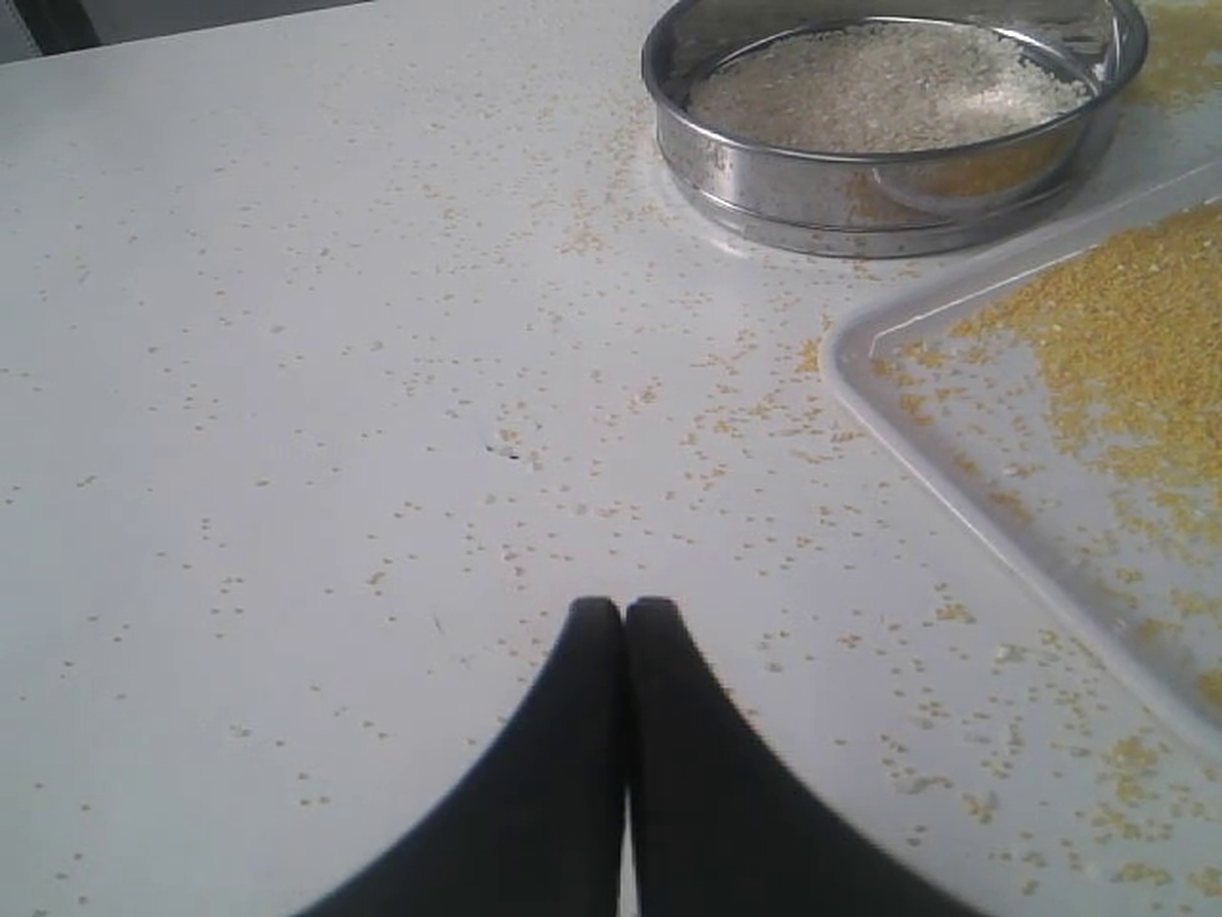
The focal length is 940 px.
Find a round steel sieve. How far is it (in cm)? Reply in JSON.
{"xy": [896, 119], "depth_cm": 42.7}
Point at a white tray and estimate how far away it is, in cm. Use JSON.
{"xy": [898, 373], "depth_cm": 32.4}
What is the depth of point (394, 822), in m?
0.240
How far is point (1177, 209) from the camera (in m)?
0.365
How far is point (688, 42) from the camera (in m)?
0.462
